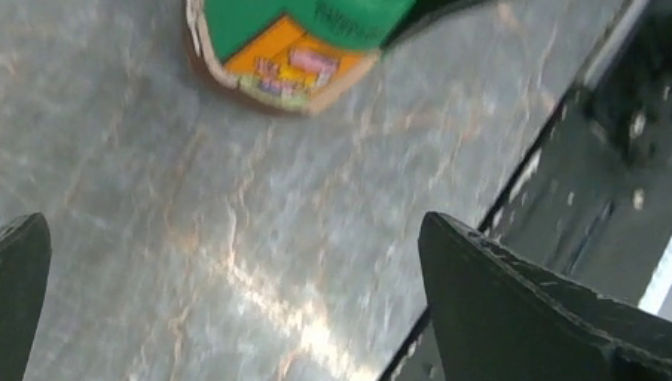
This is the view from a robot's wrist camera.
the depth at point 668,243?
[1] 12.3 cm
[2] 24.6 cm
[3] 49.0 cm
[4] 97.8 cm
[3] 49.0 cm

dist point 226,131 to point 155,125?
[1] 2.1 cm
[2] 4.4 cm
[2] 4.4 cm

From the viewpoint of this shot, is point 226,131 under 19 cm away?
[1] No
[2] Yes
[1] No

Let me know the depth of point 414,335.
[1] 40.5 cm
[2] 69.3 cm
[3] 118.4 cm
[1] 40.5 cm

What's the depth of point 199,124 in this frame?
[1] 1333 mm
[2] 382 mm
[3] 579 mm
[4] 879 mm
[2] 382 mm

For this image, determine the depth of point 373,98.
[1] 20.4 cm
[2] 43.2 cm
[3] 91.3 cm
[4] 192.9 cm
[2] 43.2 cm

